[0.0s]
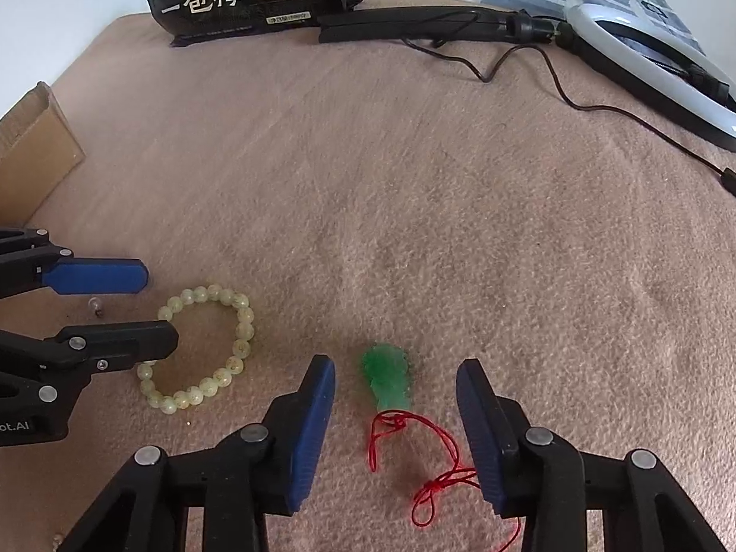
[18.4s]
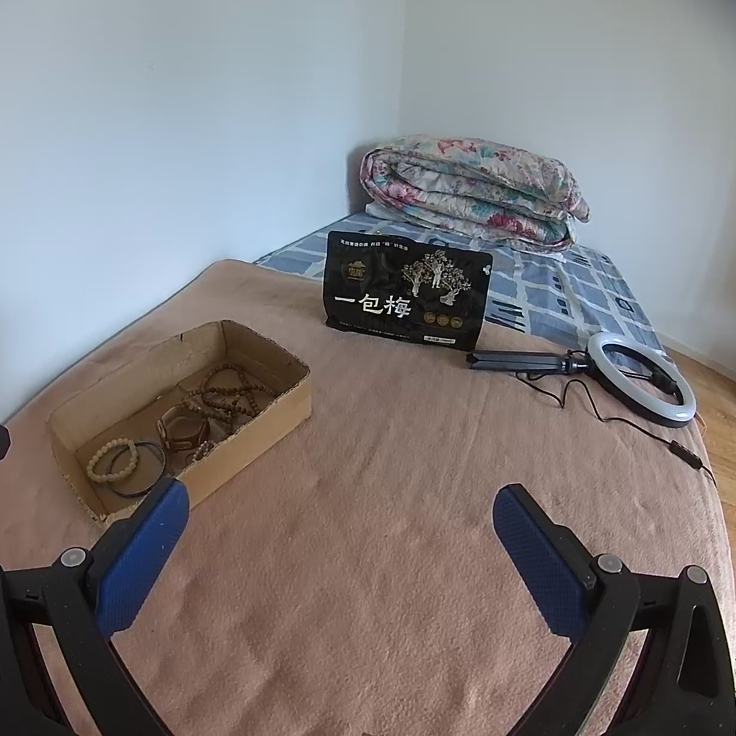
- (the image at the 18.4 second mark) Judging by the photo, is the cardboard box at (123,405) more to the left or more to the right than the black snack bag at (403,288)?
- Left.
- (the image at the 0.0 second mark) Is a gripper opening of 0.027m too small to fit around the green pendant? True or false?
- False.
